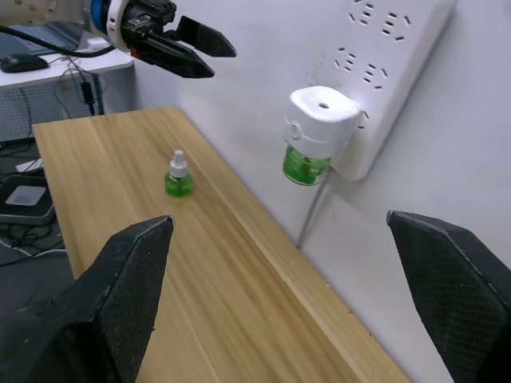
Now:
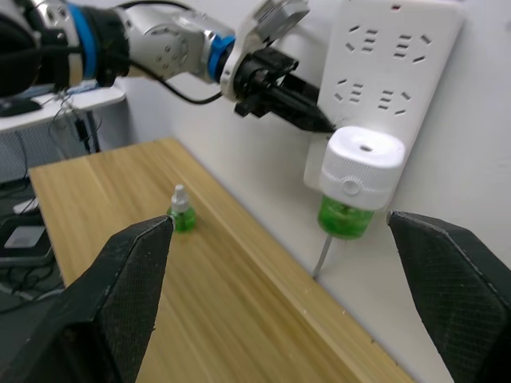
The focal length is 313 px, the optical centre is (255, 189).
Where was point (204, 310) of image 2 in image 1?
[193, 268]
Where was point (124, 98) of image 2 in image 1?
[132, 64]
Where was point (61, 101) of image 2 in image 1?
[68, 62]
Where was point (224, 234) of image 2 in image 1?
[218, 201]
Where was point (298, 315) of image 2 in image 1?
[281, 281]
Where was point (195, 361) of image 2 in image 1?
[180, 312]
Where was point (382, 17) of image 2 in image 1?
out of view
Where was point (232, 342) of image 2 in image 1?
[216, 299]
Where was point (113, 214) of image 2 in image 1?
[113, 173]
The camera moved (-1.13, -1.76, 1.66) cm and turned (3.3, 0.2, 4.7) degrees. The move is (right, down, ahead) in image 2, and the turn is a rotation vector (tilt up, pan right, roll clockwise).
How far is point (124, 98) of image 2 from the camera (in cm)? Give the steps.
Match in image 1: (132, 64)
Lens distortion: small
With the camera's turn undone = (132, 64) rotated by (-3.3, -0.2, -4.7) degrees = (124, 95)
Disparity in y = 95 − 98 = -3 px, too small to triangulate
Depth by eye ≈ 96.1 cm
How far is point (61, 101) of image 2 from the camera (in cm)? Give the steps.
Match in image 1: (68, 62)
Lens distortion: small
With the camera's turn undone = (68, 62) rotated by (-3.3, -0.2, -4.7) degrees = (61, 98)
Disparity in y = 98 − 101 = -3 px, too small to triangulate
Depth by eye ≈ 95.3 cm
